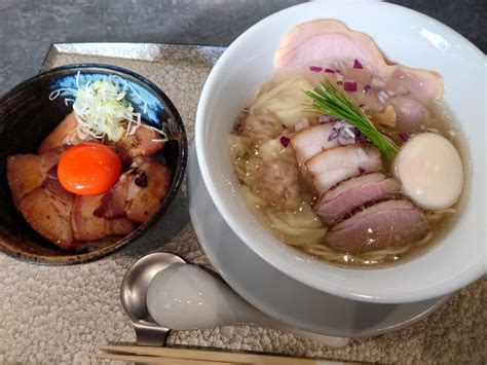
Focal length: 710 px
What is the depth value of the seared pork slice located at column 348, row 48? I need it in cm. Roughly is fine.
Close to 49 centimeters.
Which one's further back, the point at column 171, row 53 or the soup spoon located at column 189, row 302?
The point at column 171, row 53 lies farther out.
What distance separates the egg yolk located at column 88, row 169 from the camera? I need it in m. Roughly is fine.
It's about 0.51 meters away.
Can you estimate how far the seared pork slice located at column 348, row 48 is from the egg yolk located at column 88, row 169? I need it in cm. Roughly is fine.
Straight line: 20 centimeters.
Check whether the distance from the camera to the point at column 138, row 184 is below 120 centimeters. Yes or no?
Yes.
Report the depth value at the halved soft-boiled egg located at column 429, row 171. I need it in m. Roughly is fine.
About 0.46 meters.
